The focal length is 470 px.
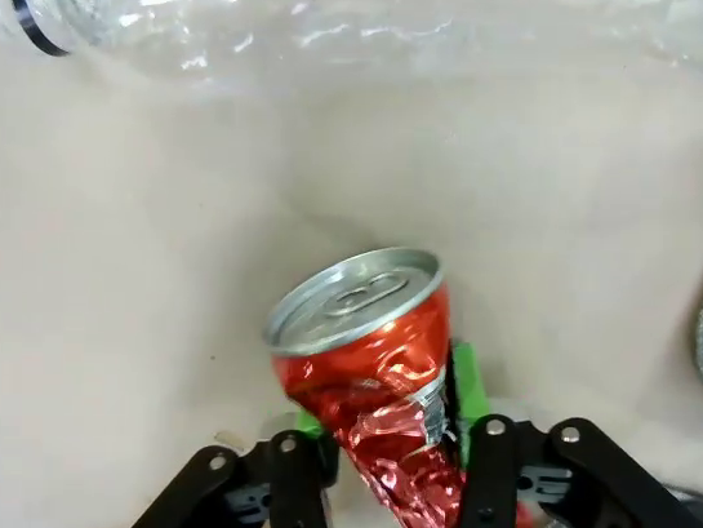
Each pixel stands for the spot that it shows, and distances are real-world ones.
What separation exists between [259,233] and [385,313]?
0.175ft

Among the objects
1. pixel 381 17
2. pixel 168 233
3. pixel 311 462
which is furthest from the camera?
pixel 168 233

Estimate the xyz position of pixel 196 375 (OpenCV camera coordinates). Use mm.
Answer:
(-57, 41, 163)

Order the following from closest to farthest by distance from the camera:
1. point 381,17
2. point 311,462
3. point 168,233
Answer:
point 311,462, point 381,17, point 168,233

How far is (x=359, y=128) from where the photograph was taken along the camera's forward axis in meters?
0.137

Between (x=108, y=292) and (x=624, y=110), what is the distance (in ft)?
0.626

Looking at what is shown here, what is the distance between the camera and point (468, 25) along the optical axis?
0.127 metres

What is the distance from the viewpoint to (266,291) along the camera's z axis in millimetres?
153

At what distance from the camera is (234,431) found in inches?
6.69

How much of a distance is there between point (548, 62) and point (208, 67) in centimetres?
10.7

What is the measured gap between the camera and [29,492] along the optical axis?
189 mm

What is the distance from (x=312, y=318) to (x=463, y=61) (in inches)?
3.48

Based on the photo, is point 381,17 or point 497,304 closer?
point 381,17

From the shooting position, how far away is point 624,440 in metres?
0.172

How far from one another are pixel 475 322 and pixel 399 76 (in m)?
0.084

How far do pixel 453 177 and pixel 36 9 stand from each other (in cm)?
12.4

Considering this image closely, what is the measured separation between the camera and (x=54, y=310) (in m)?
0.156

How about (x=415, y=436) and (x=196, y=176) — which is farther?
(x=196, y=176)

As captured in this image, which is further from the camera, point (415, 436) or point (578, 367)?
point (578, 367)

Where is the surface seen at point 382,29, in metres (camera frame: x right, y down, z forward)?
(0.009, -0.070, 0.128)

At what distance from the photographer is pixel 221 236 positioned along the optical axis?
147 mm

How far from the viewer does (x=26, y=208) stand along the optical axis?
0.145m

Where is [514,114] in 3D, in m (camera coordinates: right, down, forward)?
(0.050, -0.047, 0.135)
